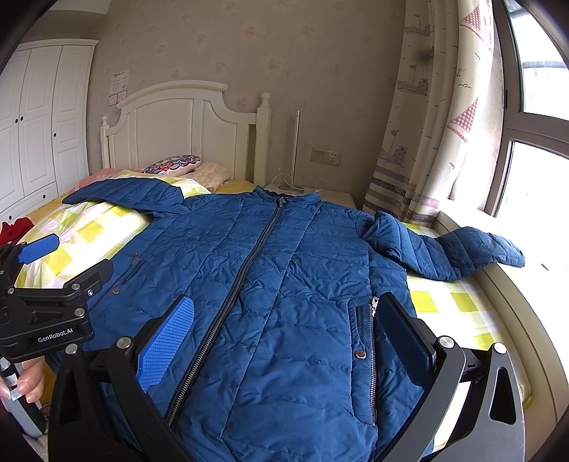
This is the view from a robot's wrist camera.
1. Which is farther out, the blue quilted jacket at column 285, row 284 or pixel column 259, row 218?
Pixel column 259, row 218 sits farther back.
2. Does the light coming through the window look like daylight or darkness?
Bright daylight
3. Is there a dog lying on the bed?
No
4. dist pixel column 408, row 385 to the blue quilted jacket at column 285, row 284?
It comes to 20.7 centimetres.
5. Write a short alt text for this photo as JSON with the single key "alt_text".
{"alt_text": "A blue quilted jacket spread out on a bed, with black robotic grippers in the foreground"}
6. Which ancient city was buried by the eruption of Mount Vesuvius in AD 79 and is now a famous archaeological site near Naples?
Pompeii
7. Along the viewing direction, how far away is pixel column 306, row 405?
About 14.4 centimetres from the camera.
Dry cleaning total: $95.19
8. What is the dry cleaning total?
The dry cleaning total is $95.19.
